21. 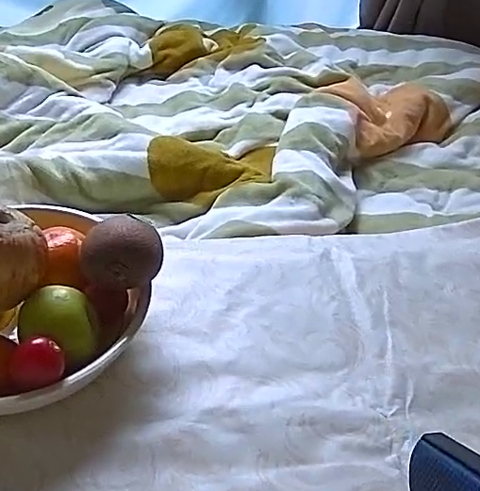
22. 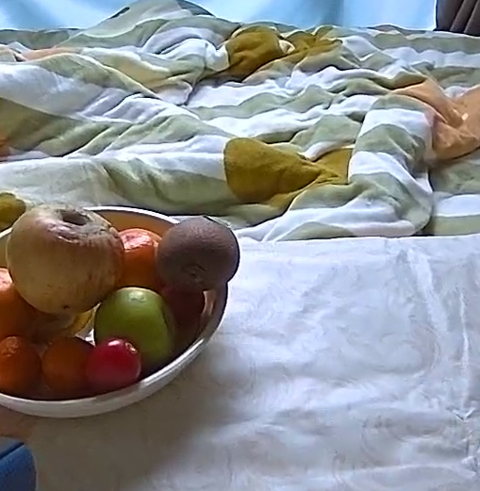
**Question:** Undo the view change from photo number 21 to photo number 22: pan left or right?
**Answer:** right

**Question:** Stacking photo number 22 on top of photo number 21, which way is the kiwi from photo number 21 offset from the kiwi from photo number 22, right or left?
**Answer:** left

